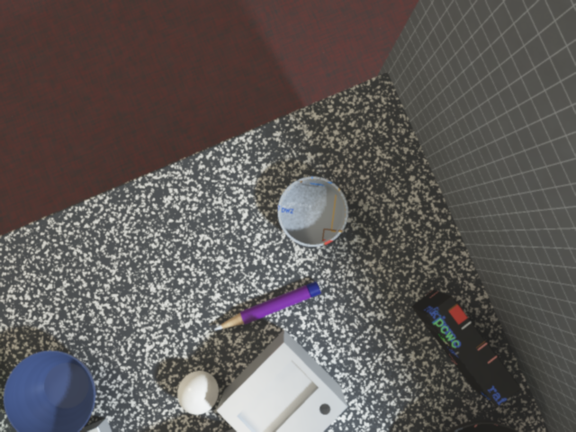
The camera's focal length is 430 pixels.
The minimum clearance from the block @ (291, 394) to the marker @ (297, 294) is 2.3cm.
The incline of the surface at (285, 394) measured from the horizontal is 0 deg.
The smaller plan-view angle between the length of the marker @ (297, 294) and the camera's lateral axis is 22 deg.
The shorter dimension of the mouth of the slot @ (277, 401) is 3.8cm.
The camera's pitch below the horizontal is 87 deg.
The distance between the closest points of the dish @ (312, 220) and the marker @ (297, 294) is 4.0cm.
